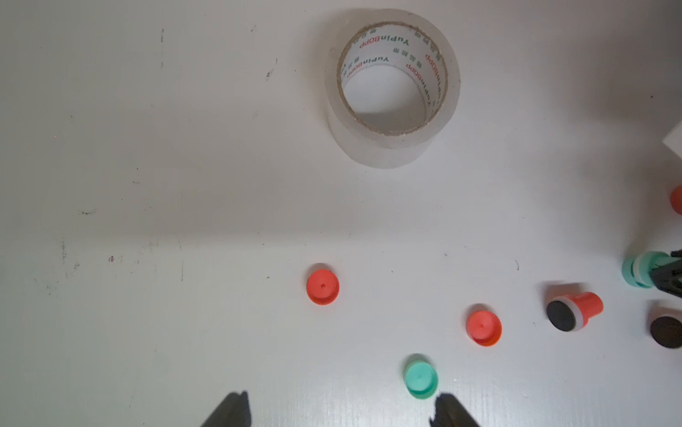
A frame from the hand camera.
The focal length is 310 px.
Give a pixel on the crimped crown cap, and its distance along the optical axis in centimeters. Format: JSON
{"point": null, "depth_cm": null}
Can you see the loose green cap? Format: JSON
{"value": true}
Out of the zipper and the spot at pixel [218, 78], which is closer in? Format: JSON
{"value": null}
